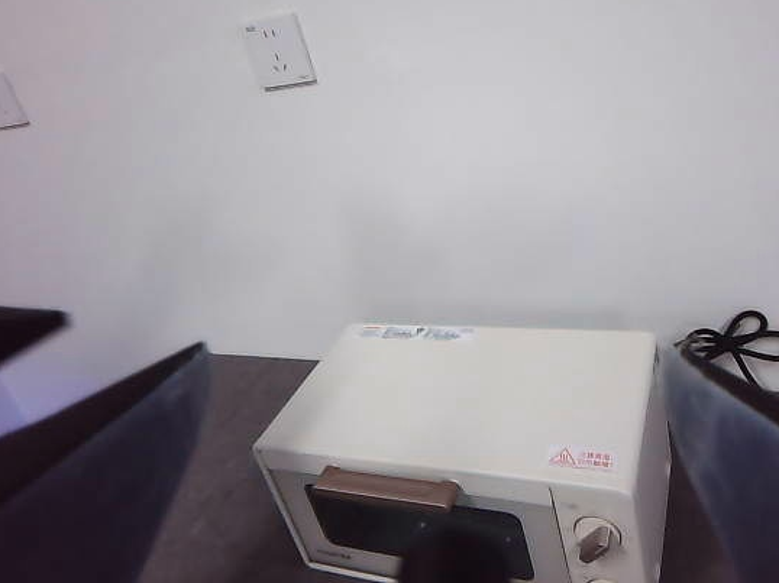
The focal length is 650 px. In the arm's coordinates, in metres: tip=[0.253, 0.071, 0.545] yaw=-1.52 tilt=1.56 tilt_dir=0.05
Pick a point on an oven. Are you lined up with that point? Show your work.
Oven: pixel (477, 460)
Going straight down, the gripper lands: below the picture
Offset right in the picture ≈ -0.017 m
Offset up in the picture ≈ 0.325 m
Picture right, in the arm's axes = (cos(yaw), sin(yaw)) = (cos(-1.52), sin(-1.52)) = (0.051, -0.999)
Picture up, in the arm's axes = (-sin(yaw), cos(yaw)) = (0.999, 0.051)
Move = offset right × picture right + offset up × picture up = -0.017 × (0.051, -0.999) + 0.325 × (0.999, 0.051) = (0.324, 0.034) m
New position = tip + move = (0.253, 0.071) + (0.324, 0.034) = (0.577, 0.105) m
Distance to move = √(0.324² + 0.034²) = 0.326 m
Lined up (within 0.02 m)? 0.326 ≥ 0.02, so no
